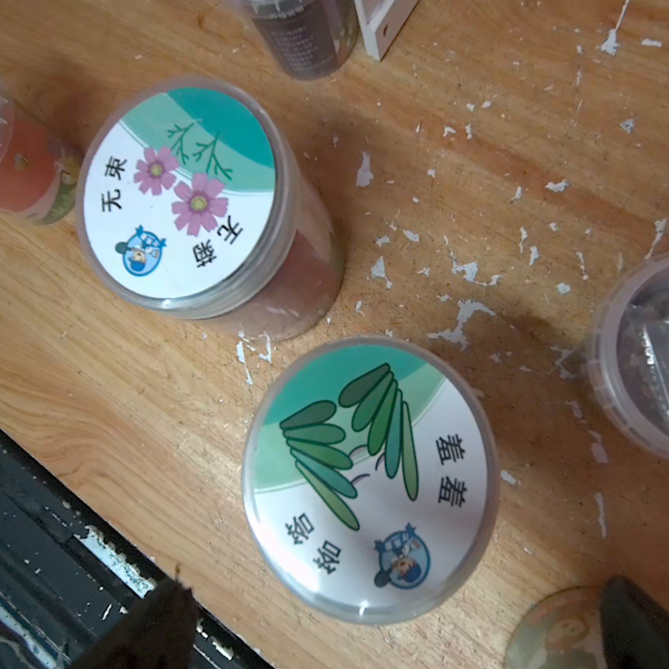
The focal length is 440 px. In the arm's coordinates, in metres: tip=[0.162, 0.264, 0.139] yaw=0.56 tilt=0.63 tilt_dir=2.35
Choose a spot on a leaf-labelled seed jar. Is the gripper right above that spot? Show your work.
Leaf-labelled seed jar: at (368, 479)
Going straight down, the gripper lands at: (415, 551)
Error right in the image: about -0.015 m
Error up in the image: about 0.020 m
Image right, in the arm's axes = (cos(yaw), sin(yaw)) = (cos(0.56), sin(0.56)) = (0.847, 0.531)
Image up, in the arm's axes = (-sin(yaw), cos(yaw)) = (-0.531, 0.847)
Move = error right * image right + error up * image up = -0.015 * (0.847, 0.531) + 0.020 * (-0.531, 0.847) = (-0.023, 0.009) m
Goal = tip + move = (0.162, 0.264) + (-0.023, 0.009) = (0.139, 0.273) m
Distance to move = sqrt((-0.023)^2 + 0.009^2) = 0.025 m
Lined up (within 0.02 m)? 0.025 >= 0.02, so no
